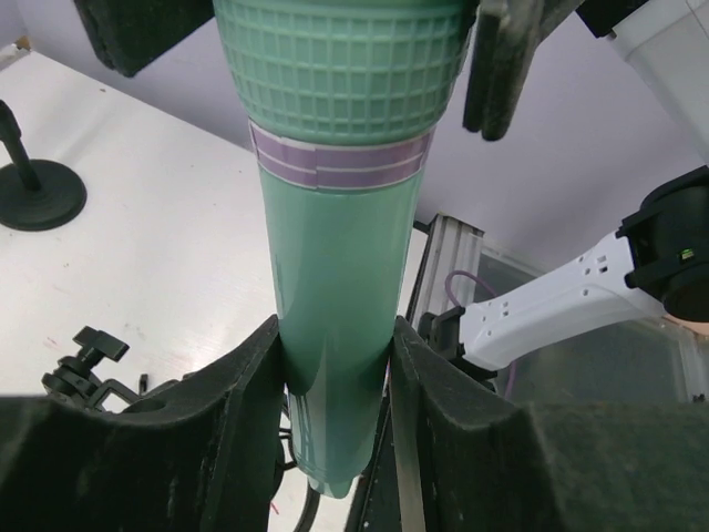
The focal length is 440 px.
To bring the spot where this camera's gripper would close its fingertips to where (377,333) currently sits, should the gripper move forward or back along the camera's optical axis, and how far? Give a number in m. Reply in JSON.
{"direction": "back", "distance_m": 0.036}

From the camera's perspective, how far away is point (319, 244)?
3.52 inches

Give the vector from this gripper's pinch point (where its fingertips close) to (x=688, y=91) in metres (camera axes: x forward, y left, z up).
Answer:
(0.052, -0.162, 0.103)

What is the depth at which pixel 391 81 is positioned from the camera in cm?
6.6

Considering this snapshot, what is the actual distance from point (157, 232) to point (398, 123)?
59.2 cm

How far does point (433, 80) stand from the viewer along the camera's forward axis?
0.070 m

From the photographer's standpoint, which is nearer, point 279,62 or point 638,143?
point 279,62

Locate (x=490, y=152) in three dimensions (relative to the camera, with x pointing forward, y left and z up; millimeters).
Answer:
(647, -199, 178)

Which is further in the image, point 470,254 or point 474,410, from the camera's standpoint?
point 470,254

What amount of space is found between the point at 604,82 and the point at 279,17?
1.945 feet

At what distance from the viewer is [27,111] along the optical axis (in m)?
0.624

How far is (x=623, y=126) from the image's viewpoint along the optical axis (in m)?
0.558

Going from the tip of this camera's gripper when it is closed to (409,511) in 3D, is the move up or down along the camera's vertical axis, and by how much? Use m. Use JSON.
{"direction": "down", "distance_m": 0.027}

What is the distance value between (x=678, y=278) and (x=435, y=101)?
0.298 meters

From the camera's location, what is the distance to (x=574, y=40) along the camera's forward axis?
1.636 ft

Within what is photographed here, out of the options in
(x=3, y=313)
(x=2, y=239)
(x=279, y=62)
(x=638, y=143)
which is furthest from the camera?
(x=638, y=143)

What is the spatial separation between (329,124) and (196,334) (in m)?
0.520

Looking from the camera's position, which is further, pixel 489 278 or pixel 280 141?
pixel 489 278

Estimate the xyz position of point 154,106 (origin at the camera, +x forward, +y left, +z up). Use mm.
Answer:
(742, 350, 284)

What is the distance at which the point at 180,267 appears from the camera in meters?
0.577

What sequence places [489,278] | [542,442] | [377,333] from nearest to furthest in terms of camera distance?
[542,442], [377,333], [489,278]

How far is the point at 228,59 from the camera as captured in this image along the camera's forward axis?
2.82 inches

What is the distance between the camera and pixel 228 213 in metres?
0.643

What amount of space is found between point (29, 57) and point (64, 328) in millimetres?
473

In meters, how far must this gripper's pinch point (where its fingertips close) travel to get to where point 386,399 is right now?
0.459

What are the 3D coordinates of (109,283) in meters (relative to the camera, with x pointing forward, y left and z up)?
(0.538, 0.310, -0.015)

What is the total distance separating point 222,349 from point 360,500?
245 millimetres
